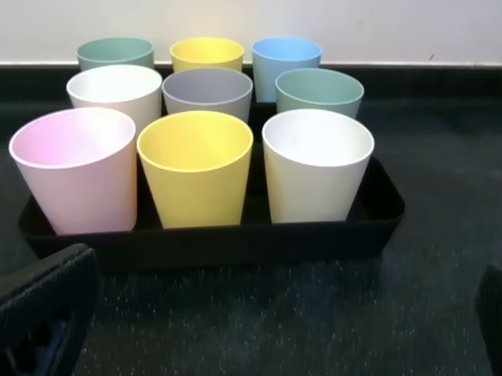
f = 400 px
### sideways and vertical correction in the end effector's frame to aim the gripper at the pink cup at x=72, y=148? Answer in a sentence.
In the tool frame, pointing the fingers straight at the pink cup at x=72, y=148 calls for a shift of 6.0 inches to the left and 1.9 inches down.

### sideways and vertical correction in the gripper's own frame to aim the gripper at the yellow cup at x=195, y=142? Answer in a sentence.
It's 2.6 inches to the left and 2.0 inches down.

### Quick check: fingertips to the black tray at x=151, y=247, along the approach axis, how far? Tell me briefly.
About 5.1 inches.

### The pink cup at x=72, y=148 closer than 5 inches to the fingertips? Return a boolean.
false

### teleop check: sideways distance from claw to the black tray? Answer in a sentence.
It's 3.3 inches to the left.

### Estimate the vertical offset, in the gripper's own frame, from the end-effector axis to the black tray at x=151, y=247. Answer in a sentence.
The gripper's vertical error to the black tray at x=151, y=247, expressed in its own frame, is 3.7 inches down.

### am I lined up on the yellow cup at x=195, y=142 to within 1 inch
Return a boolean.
false

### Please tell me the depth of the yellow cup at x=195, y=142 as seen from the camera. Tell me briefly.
Roughly 11.7 inches from the viewpoint.

